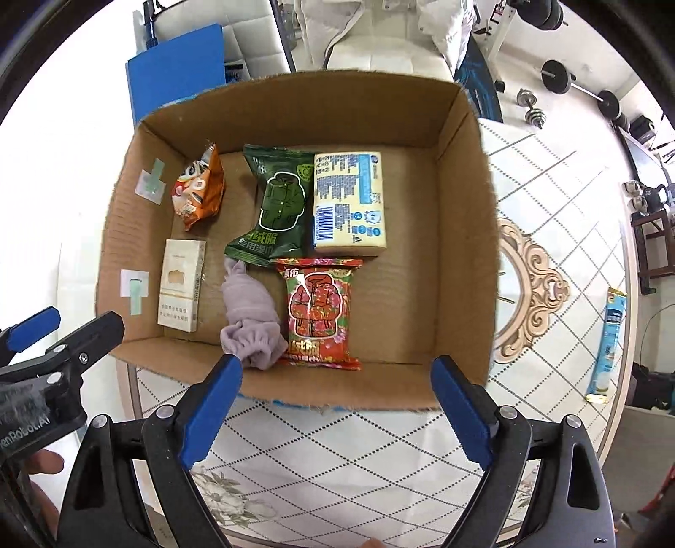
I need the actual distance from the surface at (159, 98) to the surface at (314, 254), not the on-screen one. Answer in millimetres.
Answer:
713 millimetres
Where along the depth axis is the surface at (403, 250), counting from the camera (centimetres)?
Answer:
Approximately 25.6 centimetres.
